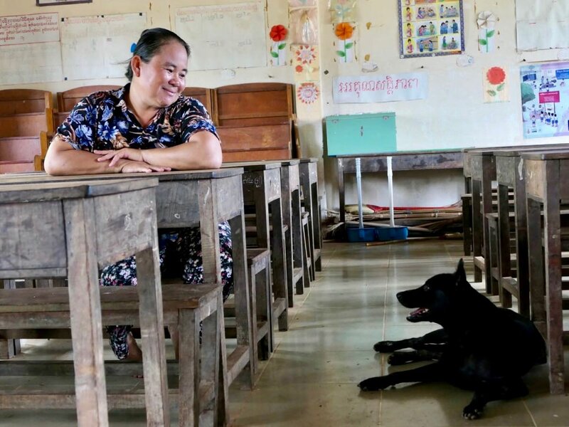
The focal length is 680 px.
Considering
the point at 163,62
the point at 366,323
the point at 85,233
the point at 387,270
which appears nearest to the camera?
the point at 85,233

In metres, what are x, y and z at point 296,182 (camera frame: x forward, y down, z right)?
(3.98, -0.18, 0.07)

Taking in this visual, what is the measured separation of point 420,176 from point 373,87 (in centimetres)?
105

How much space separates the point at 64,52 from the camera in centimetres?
746

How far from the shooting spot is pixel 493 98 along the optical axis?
22.5 feet

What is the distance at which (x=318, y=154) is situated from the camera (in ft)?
23.4

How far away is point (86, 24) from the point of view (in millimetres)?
7395

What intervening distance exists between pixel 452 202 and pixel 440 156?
0.93 m

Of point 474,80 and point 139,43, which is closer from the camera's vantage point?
point 139,43

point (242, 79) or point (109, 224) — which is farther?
point (242, 79)

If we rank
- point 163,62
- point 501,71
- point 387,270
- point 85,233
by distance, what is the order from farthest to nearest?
point 501,71 → point 387,270 → point 163,62 → point 85,233

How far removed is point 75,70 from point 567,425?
6699 millimetres

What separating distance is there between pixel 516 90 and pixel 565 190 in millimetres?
5114

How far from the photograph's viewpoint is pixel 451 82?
6.95 m

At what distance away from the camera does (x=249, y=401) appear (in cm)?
227

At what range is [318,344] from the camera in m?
2.93

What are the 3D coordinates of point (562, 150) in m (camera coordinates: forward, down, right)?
(2.30, -0.21, 0.94)

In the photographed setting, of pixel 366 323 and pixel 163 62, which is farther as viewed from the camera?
pixel 366 323

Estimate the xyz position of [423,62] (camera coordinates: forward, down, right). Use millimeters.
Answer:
(6966, -1547, 1423)

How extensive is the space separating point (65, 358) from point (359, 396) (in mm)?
1361

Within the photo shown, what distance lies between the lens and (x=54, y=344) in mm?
3186

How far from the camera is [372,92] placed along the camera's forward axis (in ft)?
23.1

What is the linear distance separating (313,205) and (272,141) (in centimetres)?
208
